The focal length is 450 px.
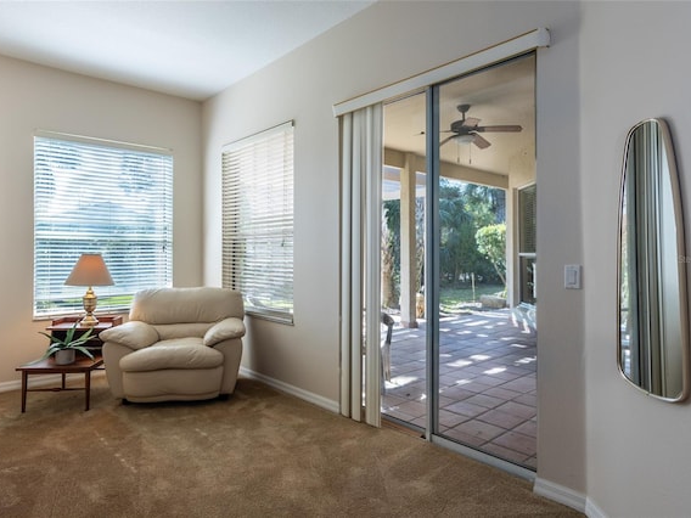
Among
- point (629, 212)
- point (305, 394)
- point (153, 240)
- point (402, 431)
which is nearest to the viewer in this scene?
point (629, 212)

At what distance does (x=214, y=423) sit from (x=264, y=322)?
1.23 meters

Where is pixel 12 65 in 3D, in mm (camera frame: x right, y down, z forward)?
(-2944, -1716, 3925)

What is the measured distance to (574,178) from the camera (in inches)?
87.7

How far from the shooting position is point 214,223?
4.93 m

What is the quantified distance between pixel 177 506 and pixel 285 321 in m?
1.98

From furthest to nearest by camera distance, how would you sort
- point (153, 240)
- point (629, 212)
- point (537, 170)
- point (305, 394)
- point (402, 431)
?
point (153, 240)
point (305, 394)
point (402, 431)
point (537, 170)
point (629, 212)

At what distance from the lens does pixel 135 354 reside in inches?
132

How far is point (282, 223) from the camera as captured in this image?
13.4ft

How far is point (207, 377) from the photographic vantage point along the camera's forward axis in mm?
3469

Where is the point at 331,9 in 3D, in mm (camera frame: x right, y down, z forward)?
(-101, -1772, 3213)

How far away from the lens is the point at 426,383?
9.61ft

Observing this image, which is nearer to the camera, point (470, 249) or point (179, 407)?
point (470, 249)

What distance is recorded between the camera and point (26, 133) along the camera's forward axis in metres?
4.00

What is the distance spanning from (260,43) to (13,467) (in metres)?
3.37

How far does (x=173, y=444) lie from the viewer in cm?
278

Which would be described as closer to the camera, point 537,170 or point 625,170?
point 625,170

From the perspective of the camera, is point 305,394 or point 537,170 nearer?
point 537,170

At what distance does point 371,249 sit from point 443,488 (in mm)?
1551

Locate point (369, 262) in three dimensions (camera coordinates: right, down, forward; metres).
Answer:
(0.17, 0.02, 3.23)

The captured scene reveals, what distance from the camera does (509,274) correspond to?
2643mm

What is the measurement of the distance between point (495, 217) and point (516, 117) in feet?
1.85

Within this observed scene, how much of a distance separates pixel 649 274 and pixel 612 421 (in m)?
0.70
